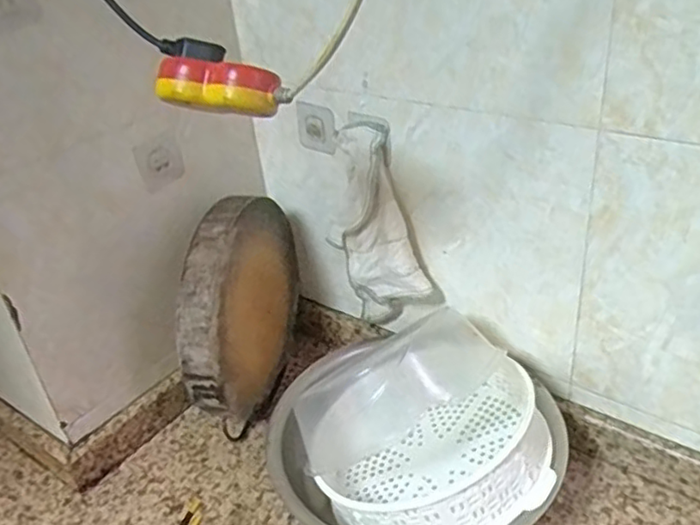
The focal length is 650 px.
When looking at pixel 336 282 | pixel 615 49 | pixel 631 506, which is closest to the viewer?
pixel 615 49

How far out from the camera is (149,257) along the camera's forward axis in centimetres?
76.3

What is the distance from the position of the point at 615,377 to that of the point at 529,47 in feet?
1.14

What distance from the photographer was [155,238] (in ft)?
2.50

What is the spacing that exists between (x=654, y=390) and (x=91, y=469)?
612mm

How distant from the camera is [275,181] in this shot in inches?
35.12

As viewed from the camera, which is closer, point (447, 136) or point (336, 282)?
point (447, 136)

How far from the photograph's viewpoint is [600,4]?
1.744ft

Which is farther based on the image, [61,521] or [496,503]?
[61,521]

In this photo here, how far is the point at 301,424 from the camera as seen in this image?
71.0 cm

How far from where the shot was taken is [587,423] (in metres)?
0.72

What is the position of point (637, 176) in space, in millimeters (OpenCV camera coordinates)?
(251, -75, 573)

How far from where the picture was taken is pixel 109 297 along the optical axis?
73.4 cm

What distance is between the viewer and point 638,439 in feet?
2.26

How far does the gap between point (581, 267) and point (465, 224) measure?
0.13 m

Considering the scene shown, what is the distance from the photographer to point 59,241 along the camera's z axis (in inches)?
26.37

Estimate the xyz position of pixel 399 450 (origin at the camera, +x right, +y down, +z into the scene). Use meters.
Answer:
(0.053, 0.199, 0.693)

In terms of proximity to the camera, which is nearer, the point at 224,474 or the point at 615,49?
the point at 615,49

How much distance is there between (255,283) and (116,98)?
10.16 inches

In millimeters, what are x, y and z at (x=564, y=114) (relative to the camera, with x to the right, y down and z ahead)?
(194, -134, 593)

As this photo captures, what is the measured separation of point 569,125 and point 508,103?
63mm

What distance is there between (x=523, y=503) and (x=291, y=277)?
17.21 inches

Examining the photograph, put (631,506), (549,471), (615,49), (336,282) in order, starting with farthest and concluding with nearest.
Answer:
(336,282) → (631,506) → (549,471) → (615,49)
